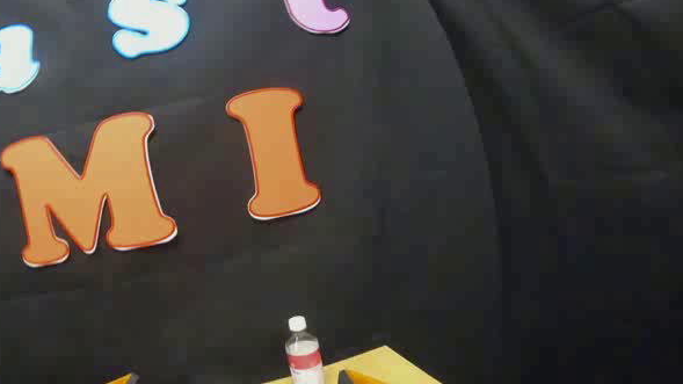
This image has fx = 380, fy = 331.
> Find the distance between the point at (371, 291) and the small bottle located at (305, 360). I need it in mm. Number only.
279
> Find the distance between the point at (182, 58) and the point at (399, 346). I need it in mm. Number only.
857
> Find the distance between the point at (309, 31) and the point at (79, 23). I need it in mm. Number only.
504
